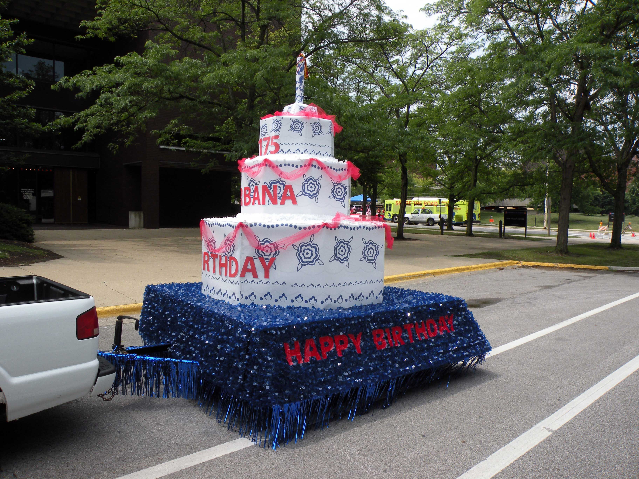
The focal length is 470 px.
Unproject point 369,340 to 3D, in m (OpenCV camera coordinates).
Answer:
(0.45, 0.91, 4.20)

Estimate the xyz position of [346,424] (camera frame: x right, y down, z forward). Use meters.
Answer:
(0.22, 1.52, 3.83)

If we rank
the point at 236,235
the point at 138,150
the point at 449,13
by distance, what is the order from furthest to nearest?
1. the point at 138,150
2. the point at 449,13
3. the point at 236,235

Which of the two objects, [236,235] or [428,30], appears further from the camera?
[428,30]

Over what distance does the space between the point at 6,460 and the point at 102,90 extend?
14.4m

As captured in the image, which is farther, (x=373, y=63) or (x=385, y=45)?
(x=373, y=63)

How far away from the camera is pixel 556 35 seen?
16.3 meters

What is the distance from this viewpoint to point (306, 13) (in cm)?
1653

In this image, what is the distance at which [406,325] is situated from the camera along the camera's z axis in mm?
4516

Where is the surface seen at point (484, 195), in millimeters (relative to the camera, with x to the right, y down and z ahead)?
(8887, -2374, 25188)

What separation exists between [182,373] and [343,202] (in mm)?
2430

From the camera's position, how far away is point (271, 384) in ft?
11.4

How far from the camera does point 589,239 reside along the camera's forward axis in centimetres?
2995

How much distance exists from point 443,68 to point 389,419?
68.2 feet

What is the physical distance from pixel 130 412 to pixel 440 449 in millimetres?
2591

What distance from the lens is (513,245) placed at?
72.1ft

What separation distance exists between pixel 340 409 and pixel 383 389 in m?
0.57

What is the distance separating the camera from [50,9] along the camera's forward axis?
72.7ft

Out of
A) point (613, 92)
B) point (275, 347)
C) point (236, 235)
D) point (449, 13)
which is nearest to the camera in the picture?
point (275, 347)

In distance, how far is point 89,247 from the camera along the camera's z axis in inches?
584

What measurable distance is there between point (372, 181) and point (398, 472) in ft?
61.8

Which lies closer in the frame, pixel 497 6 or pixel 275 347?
pixel 275 347

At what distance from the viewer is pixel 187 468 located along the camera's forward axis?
312cm
